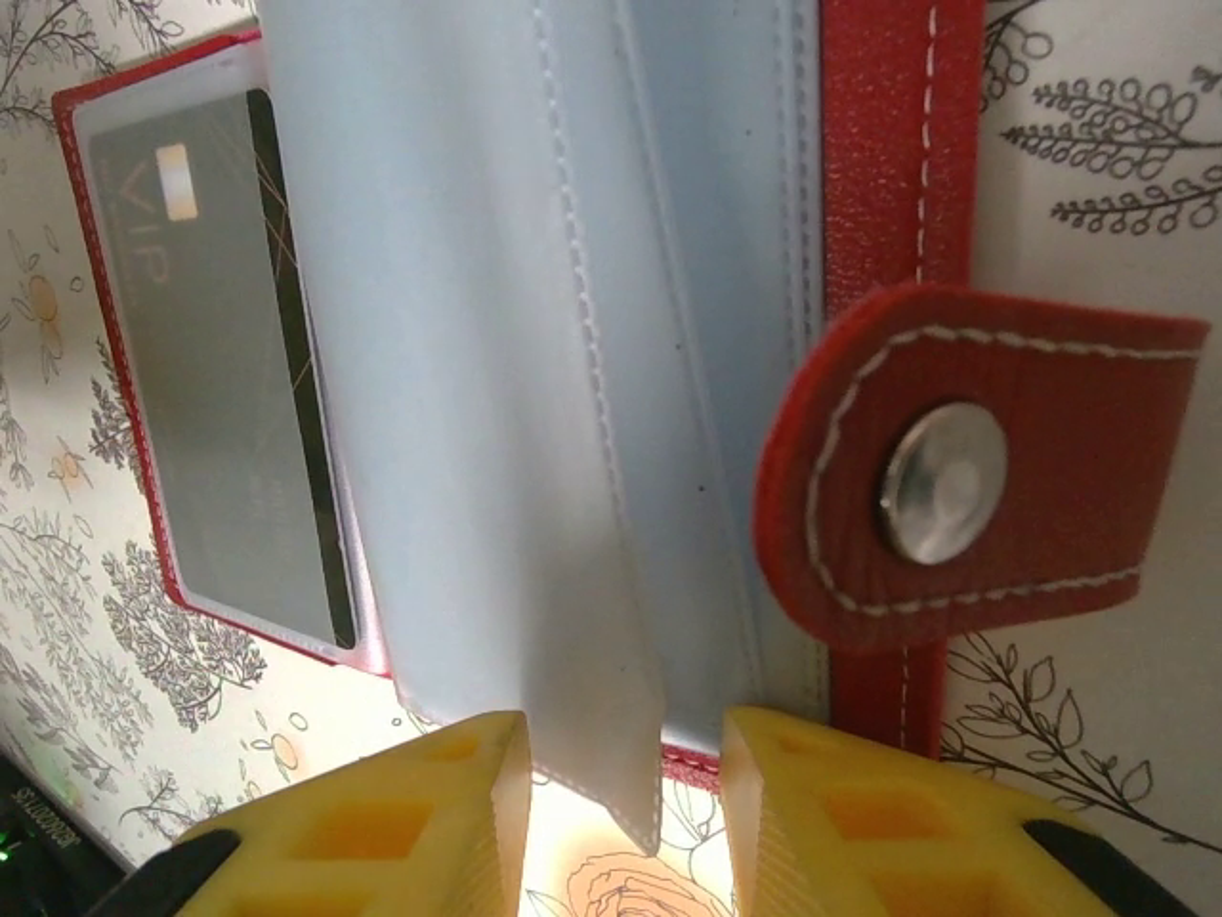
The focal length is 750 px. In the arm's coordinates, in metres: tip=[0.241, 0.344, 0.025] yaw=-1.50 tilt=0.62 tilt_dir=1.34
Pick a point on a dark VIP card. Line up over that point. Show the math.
Dark VIP card: pixel (230, 383)
Where the gripper would land: (641, 727)
Gap right in the picture ≈ -0.076 m
Gap up in the picture ≈ 0.041 m
Picture right, in the arm's axes = (cos(yaw), sin(yaw)) = (cos(-1.50), sin(-1.50)) = (0.071, -0.997)
Picture up, in the arm's axes = (-sin(yaw), cos(yaw)) = (0.997, 0.071)
Move = gap right * picture right + gap up * picture up = -0.076 * (0.071, -0.997) + 0.041 * (0.997, 0.071) = (0.035, 0.079) m
Goal = tip + move = (0.241, 0.344) + (0.035, 0.079) = (0.276, 0.423) m
Length of the move = sqrt(0.035^2 + 0.079^2) = 0.086 m
Lined up to begin with (within 0.02 m)? 0.086 >= 0.02, so no
